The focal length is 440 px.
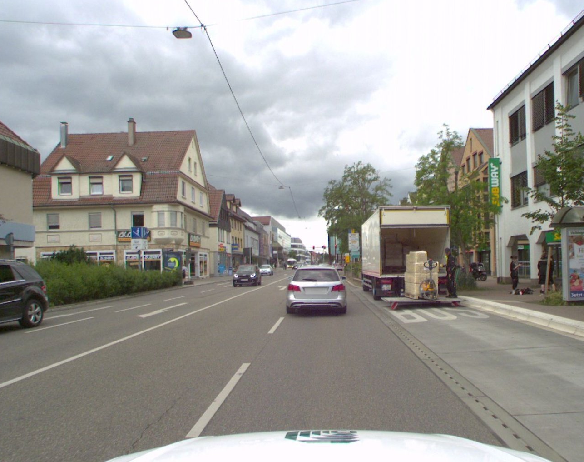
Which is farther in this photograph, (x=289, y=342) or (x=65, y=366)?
(x=289, y=342)

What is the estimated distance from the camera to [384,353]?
7177 millimetres

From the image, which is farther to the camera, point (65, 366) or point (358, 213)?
point (358, 213)

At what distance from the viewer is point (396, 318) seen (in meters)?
11.7

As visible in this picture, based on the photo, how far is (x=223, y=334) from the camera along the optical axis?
9.36 meters

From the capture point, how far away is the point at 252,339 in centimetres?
877

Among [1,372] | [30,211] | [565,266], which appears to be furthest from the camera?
[30,211]

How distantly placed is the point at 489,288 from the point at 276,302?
1181 centimetres

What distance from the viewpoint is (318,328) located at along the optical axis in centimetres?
1003

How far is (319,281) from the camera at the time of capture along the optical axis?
40.5 ft

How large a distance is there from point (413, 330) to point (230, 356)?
4421mm

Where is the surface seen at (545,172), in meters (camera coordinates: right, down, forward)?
(7.79, -1.75, 13.24)

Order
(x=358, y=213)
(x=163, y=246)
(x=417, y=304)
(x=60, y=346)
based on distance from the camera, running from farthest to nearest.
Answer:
(x=358, y=213)
(x=163, y=246)
(x=417, y=304)
(x=60, y=346)

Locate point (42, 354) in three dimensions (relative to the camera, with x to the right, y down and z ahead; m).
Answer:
(-4.18, 2.06, 7.51)

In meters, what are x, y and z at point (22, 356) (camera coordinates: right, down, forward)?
(-4.53, 2.10, 7.57)

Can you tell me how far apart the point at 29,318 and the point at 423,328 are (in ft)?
32.4

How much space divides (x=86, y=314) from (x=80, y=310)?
2.71 metres

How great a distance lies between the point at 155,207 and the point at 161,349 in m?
33.9

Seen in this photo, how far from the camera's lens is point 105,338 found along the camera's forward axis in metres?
9.23

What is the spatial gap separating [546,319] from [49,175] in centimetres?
4311

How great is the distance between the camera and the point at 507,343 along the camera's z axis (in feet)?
24.8

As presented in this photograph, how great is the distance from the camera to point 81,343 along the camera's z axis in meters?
8.81

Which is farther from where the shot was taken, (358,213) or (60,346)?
(358,213)
